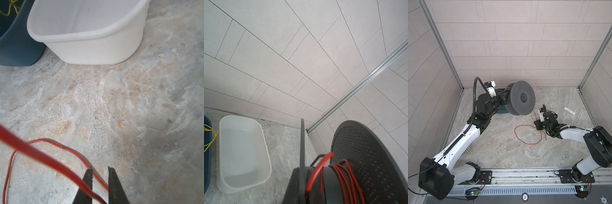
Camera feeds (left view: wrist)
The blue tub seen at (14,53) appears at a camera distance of 20.0 centimeters.
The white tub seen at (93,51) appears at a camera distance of 14.4 centimeters.
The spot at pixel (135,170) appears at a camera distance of 12.2 centimeters.
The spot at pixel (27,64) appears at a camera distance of 23.0 centimeters.
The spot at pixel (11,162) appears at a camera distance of 17.7 centimeters.
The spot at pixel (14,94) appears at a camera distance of 22.9 centimeters.
